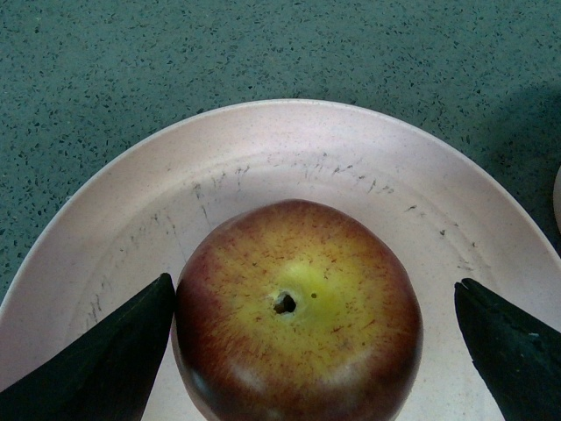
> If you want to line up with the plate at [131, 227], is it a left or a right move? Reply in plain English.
Left!
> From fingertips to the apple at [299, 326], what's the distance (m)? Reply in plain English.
Close to 0.020 metres.
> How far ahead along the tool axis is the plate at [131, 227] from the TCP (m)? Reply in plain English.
Estimated 0.055 metres.
